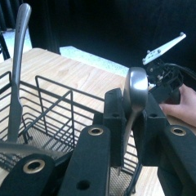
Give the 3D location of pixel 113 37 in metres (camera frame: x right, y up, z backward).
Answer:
(0.117, 0.465, -1.349)

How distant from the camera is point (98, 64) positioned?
1547 millimetres

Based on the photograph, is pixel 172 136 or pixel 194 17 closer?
pixel 172 136

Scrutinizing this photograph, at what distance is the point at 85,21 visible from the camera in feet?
4.706

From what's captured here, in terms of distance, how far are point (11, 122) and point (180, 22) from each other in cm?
109.1

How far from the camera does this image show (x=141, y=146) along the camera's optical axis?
0.081 meters

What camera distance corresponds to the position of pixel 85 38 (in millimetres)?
1525

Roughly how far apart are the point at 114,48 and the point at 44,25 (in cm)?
56.1

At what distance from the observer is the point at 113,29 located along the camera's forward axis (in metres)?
1.315

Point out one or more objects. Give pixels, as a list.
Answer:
- silver utensil (136,87)
- basket (39,118)

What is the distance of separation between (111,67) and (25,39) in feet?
4.025

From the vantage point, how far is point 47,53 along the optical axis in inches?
23.79

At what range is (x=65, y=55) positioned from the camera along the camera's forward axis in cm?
167.0

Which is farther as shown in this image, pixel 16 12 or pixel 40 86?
pixel 16 12

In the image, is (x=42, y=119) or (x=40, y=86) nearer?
(x=42, y=119)

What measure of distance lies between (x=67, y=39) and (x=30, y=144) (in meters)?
1.427

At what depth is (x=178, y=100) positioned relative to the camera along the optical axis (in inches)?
14.07

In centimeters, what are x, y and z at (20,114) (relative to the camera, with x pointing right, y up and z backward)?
(-10.7, -2.2, -25.4)
